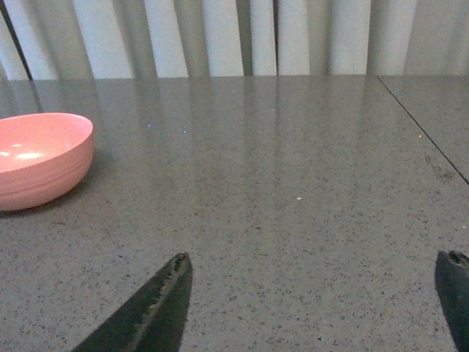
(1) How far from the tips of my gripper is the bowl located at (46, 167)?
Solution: 0.274 m
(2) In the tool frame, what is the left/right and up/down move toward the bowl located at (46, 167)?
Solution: left 0.189 m, then down 0.073 m
